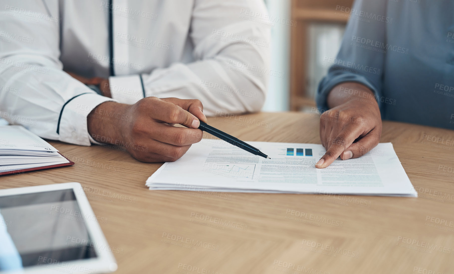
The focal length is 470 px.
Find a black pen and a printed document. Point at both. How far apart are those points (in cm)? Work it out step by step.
Black pen: pixel (231, 140), depth ~ 57.7 cm
Printed document: pixel (282, 170), depth ~ 53.7 cm
Difference in the image plane ~ 6.7 cm
Depth difference = 57.7 - 53.7 = 4.0 cm
Distance = sqrt(difference in the image plane**2 + depth difference**2) = sqrt(6.7**2 + 4.0**2) = 7.8 cm
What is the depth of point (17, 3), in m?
0.774
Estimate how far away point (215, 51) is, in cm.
82.5
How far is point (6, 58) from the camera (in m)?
0.737
